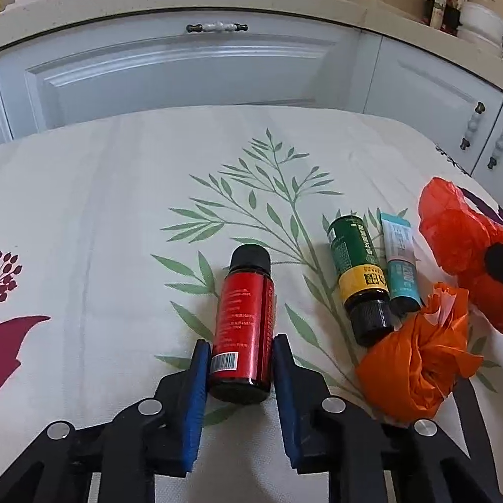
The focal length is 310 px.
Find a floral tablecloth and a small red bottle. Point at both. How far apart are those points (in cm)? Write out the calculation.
Floral tablecloth: pixel (86, 236), depth ≈ 16.7 cm
Small red bottle: pixel (244, 316), depth ≈ 11.4 cm
Offset in the image plane ≈ 10.2 cm
Depth offset = 16.7 - 11.4 = 5.3 cm
Total distance = sqrt(offset in the image plane^2 + depth offset^2) = sqrt(10.2^2 + 5.3^2) = 11.5 cm
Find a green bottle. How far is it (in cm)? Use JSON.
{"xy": [356, 262], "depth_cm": 14.2}
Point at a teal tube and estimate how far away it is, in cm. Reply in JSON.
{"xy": [401, 262], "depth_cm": 15.6}
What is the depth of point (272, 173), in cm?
22.1
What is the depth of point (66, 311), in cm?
13.4
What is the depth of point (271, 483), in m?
0.094
